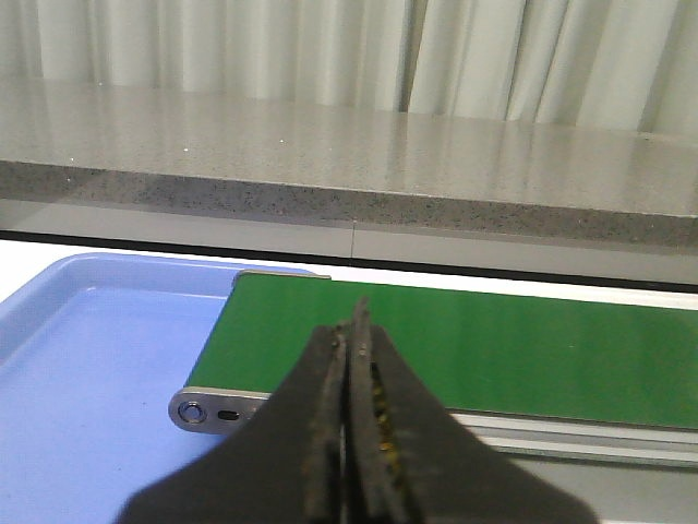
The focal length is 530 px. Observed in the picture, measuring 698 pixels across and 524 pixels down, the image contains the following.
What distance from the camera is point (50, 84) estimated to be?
1.08 m

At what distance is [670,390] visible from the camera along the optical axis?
1.113 feet

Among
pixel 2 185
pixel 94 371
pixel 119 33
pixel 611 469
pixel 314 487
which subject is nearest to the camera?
pixel 314 487

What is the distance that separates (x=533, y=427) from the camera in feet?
1.00

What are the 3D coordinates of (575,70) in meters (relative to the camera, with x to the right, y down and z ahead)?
(0.467, -0.347, 1.117)

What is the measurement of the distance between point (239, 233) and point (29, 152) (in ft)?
0.84

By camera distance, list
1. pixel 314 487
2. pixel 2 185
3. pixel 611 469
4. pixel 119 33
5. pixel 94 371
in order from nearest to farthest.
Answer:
pixel 314 487, pixel 611 469, pixel 94 371, pixel 2 185, pixel 119 33

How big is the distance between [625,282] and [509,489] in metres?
0.67

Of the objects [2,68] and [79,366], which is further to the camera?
[2,68]

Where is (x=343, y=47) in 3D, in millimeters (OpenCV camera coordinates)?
(-14, -381, 1075)

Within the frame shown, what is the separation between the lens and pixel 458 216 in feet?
1.98

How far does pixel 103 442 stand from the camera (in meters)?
0.35

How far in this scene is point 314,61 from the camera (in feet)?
3.57

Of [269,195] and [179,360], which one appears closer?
[179,360]

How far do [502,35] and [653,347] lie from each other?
2.784 feet

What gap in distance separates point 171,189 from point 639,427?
49.1cm

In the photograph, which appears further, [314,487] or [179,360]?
[179,360]

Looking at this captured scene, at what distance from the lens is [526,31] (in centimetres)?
108.3

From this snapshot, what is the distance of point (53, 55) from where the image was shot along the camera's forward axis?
109.0cm

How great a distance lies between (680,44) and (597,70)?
6.95 inches

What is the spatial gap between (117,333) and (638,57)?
3.661 feet

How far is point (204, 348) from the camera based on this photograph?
340 mm

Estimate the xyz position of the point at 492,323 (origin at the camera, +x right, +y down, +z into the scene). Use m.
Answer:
(0.106, 0.064, 0.399)
